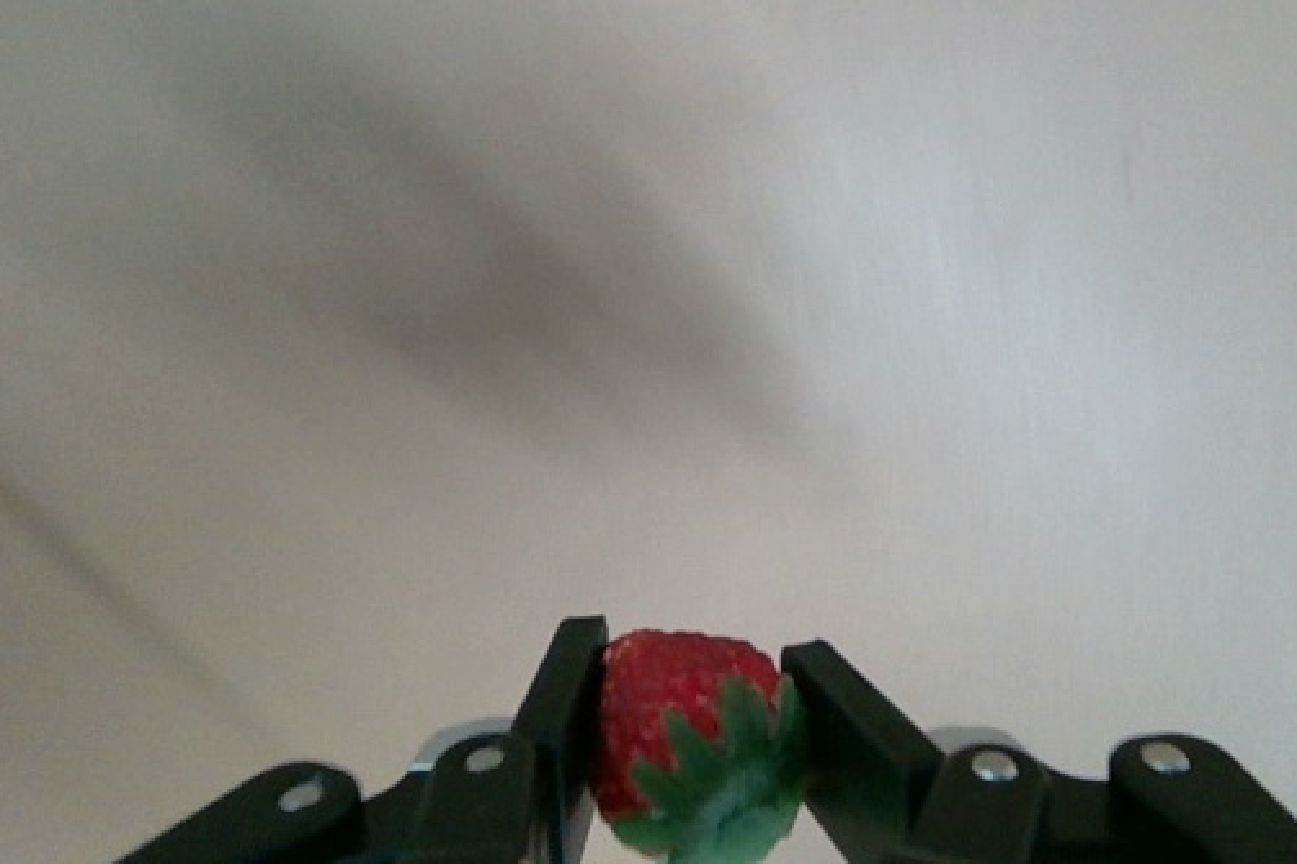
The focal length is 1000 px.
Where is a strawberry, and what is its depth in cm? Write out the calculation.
Position in the image: (700, 756)
Edge pixels: (597, 748), (802, 769)
Span in the image = sqrt((802 - 597)^2 + (769 - 748)^2) = 206 px
True span: about 2.8 cm
Distance = focal length * true span / span in the image = 1000 * 2.8 / 206 = 13.6 cm
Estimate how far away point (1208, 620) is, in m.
0.277
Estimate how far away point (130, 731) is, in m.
0.261
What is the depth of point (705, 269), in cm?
25.1
